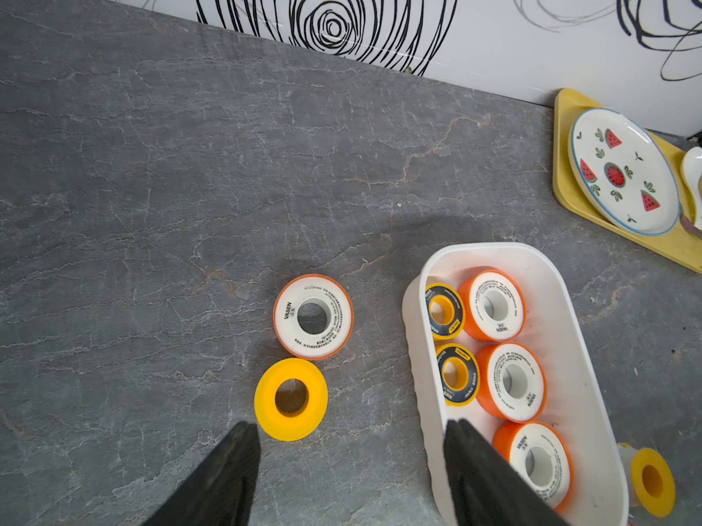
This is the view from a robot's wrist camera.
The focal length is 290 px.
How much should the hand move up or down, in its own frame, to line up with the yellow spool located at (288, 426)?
4.7 in down
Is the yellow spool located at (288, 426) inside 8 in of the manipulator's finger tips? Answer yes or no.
yes
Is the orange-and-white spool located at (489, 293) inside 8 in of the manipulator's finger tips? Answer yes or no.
no
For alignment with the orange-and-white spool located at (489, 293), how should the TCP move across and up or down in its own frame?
5.9 in to the right, 3.1 in down
